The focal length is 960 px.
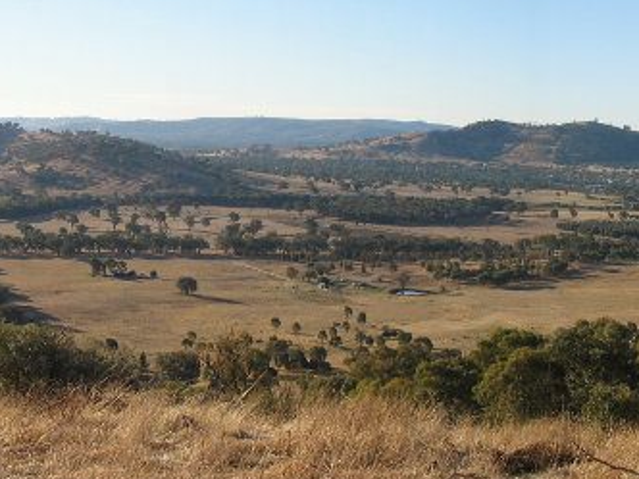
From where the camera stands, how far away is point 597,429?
8999 millimetres

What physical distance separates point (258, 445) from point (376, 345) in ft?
162

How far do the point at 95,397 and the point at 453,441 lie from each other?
3.34 meters

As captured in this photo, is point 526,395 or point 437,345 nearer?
point 526,395

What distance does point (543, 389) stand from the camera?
958 inches

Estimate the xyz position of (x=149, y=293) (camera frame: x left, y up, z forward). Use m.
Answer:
(13.64, -4.35, 75.73)

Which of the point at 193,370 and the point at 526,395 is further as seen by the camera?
the point at 193,370

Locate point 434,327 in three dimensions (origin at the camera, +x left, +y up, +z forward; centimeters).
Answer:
(-706, -588, 6753)

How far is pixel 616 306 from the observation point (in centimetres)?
7883

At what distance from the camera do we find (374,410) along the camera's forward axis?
27.7 feet

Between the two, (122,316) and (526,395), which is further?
(122,316)

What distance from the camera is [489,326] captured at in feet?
223

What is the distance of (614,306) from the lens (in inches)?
3102

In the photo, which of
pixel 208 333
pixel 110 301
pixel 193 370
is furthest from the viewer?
pixel 110 301

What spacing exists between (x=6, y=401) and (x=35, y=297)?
63.0 m

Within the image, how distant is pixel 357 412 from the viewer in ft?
27.3

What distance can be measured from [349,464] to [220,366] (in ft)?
47.8

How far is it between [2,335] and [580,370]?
1553cm

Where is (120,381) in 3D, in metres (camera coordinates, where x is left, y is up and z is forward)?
(2.48, -1.79, 11.75)

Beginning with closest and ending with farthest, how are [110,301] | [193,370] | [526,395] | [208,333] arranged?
1. [526,395]
2. [193,370]
3. [208,333]
4. [110,301]

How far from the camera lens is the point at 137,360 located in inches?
762

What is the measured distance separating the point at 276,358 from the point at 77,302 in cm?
2497

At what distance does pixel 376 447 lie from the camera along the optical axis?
7.14 meters
